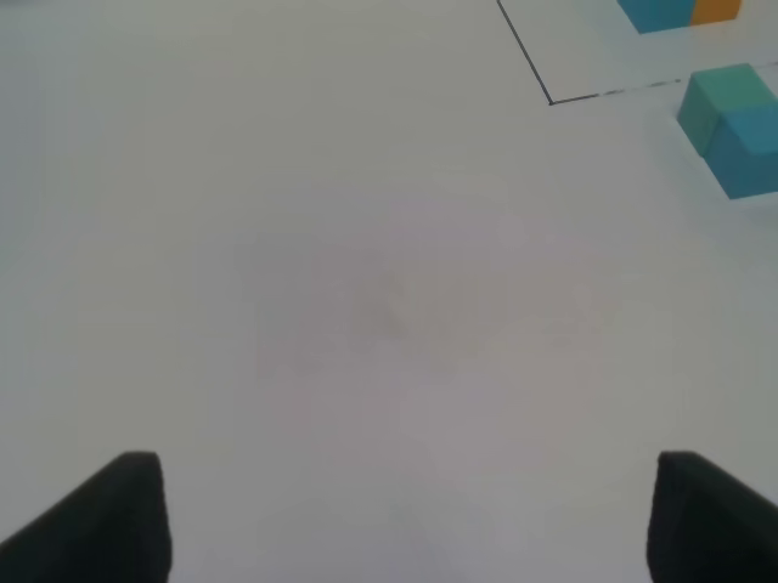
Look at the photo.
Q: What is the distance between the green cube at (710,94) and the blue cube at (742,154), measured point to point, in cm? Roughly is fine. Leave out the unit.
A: 5
